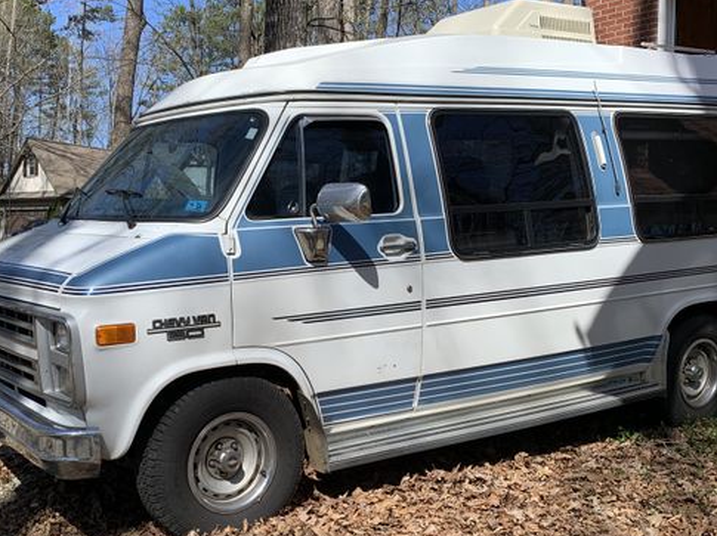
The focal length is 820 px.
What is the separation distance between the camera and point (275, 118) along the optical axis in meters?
4.15

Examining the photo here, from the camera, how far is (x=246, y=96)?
14.1ft

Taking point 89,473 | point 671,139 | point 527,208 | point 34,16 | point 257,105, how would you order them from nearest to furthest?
1. point 89,473
2. point 257,105
3. point 527,208
4. point 671,139
5. point 34,16

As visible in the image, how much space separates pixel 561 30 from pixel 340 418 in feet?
11.6

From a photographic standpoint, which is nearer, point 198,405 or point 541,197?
point 198,405

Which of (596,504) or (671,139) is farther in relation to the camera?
(671,139)

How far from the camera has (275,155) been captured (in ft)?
13.5

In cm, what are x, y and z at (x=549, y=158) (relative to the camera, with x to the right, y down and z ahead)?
(116, -67, 522)

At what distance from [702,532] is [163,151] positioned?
3436 mm

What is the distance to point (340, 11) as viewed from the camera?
37.0 ft

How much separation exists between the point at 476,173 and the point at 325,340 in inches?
55.2

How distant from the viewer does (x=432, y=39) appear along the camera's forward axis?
4.79m

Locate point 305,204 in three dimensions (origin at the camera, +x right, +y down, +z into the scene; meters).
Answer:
(-0.27, -0.32, 4.17)

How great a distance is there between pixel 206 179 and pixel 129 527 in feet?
6.08

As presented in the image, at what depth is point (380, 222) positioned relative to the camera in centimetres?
438

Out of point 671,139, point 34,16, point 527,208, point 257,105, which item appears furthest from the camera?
point 34,16

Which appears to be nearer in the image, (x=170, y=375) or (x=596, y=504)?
(x=170, y=375)

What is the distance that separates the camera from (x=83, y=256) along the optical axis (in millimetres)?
3773

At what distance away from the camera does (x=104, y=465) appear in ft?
14.5

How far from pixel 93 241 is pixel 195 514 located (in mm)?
1417

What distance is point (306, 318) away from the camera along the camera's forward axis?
4098 mm

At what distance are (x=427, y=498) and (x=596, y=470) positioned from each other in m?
1.20

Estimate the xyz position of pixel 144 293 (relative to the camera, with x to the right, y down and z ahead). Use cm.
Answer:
(-95, 11, 359)
